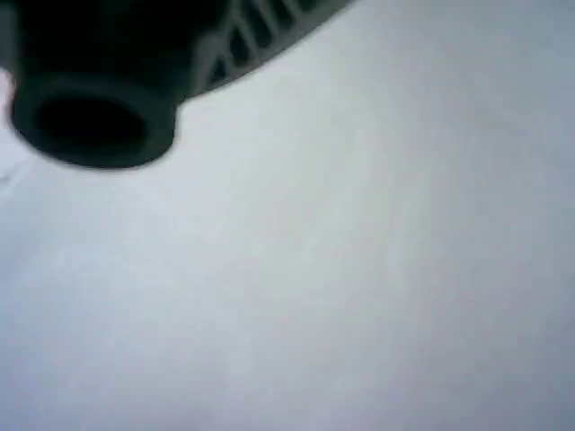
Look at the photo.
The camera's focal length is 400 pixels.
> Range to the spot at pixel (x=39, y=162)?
approximately 0.218 m
